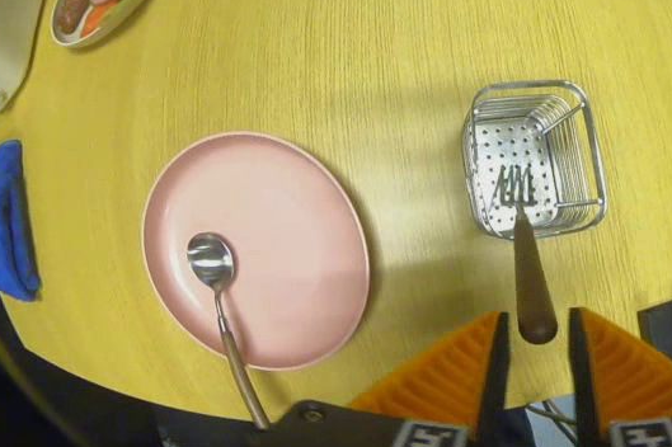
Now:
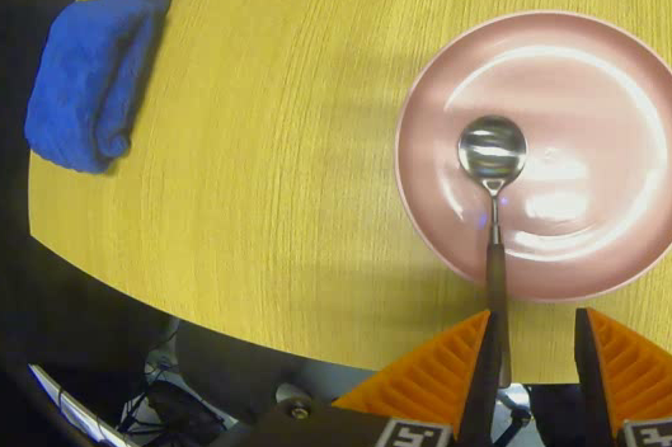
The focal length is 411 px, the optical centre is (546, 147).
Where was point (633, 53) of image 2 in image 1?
[287, 155]
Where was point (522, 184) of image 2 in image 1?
[239, 283]
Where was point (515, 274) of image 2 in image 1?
[251, 352]
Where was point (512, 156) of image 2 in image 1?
[221, 265]
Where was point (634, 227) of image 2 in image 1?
[333, 309]
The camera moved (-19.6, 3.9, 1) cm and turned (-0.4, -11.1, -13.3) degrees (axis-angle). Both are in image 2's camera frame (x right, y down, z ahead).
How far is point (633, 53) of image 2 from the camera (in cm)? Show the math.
Match in image 1: (287, 155)
Lens distortion: too large to triangulate
Depth by eye ≈ 27.8 cm
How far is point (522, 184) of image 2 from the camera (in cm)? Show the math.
Match in image 1: (239, 283)
Lens distortion: too large to triangulate
Depth by eye ≈ 26.8 cm
